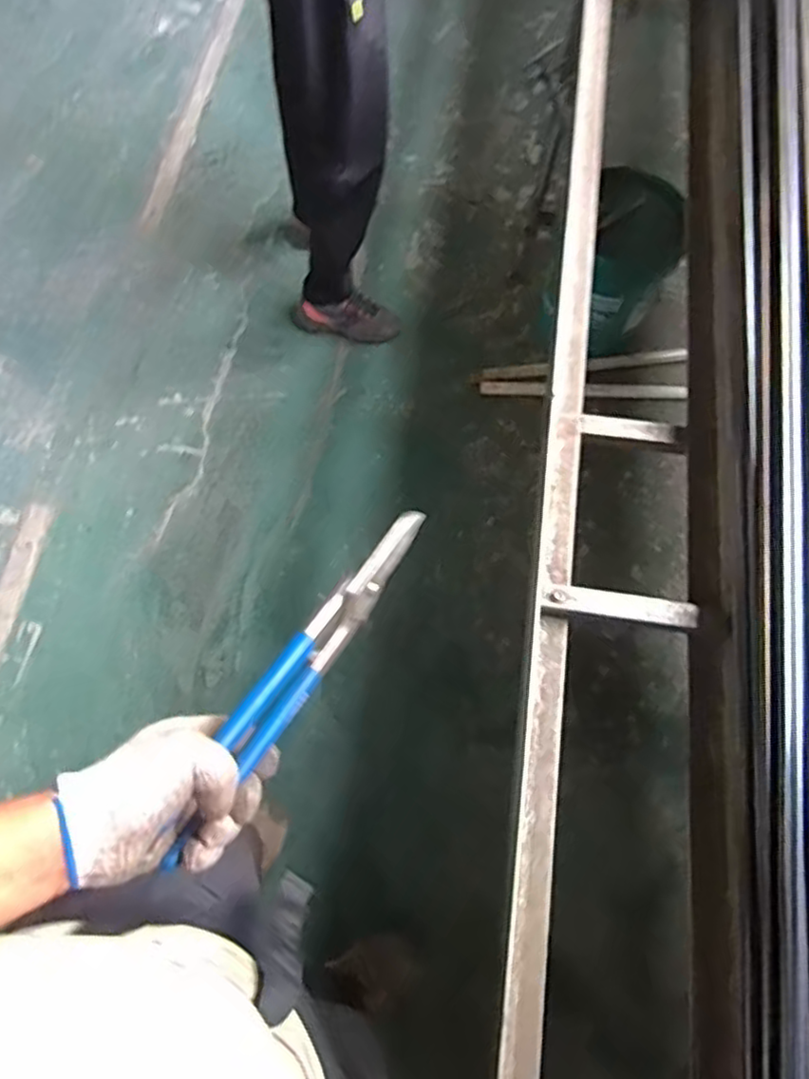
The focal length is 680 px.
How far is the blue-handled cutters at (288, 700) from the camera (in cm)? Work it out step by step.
Edges: (424, 515), (159, 868)
True size ≈ 35.6 cm
Size in pixels = sqrt((424 - 159)^2 + (868 - 515)^2) = 441 px
Depth = focal length * true size / size in pixels = 680 * 35.6 / 441 = 54.9 cm
